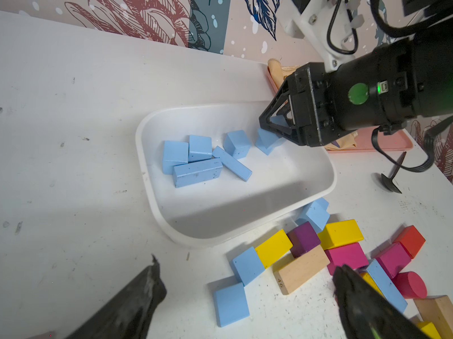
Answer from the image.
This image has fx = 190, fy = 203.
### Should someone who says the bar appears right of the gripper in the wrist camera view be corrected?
No

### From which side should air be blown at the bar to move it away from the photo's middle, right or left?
Left

